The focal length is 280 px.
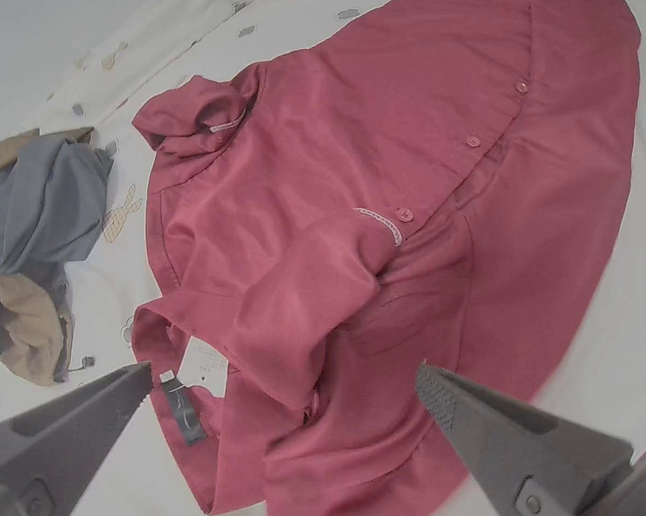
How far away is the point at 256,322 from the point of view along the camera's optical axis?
13.4cm

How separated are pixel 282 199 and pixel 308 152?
52 millimetres

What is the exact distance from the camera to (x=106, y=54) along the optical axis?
0.428 meters

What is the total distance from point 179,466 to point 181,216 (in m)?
0.215

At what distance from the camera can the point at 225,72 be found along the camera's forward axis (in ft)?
1.176

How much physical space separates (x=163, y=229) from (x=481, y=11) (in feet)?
1.531

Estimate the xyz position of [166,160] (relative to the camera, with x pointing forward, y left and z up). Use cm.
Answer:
(29.4, 18.8, 11.7)

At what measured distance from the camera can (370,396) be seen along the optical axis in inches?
5.77

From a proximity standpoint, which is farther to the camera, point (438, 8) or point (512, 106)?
point (438, 8)

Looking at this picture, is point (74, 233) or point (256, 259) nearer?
point (256, 259)

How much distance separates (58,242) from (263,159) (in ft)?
0.970

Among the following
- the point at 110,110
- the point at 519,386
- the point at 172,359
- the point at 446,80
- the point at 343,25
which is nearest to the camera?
the point at 519,386

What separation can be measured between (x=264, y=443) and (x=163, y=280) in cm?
16.6

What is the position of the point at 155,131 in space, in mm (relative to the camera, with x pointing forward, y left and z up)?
(263, 189, 144)

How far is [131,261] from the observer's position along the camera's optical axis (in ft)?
0.871

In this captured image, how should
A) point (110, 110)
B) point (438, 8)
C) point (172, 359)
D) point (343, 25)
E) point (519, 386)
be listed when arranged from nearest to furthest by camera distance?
1. point (519, 386)
2. point (172, 359)
3. point (438, 8)
4. point (343, 25)
5. point (110, 110)

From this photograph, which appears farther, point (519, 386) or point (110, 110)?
point (110, 110)

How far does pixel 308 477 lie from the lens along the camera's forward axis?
0.136m

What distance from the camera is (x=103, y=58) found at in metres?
0.428

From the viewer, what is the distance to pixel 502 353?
142 millimetres

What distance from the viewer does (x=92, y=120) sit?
0.458 metres

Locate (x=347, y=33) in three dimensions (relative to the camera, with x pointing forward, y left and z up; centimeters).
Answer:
(29.9, -4.1, 28.8)

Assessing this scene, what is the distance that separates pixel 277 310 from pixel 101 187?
361 millimetres
